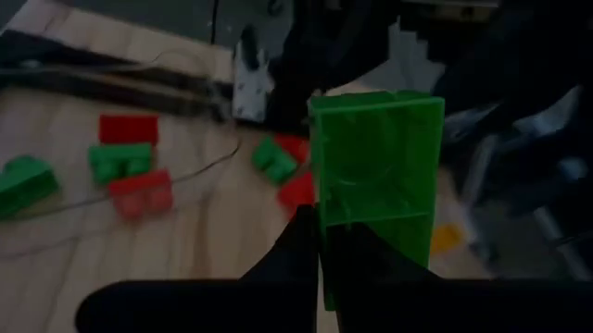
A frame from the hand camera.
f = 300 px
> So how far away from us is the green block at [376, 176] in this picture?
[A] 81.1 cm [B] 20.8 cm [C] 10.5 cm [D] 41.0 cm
C
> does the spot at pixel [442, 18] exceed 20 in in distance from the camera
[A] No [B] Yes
A
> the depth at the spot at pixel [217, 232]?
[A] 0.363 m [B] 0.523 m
A
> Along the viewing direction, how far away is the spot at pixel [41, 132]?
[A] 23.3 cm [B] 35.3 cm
B
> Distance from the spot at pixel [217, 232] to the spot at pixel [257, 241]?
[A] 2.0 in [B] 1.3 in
A
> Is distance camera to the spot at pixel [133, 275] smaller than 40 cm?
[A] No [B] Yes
B
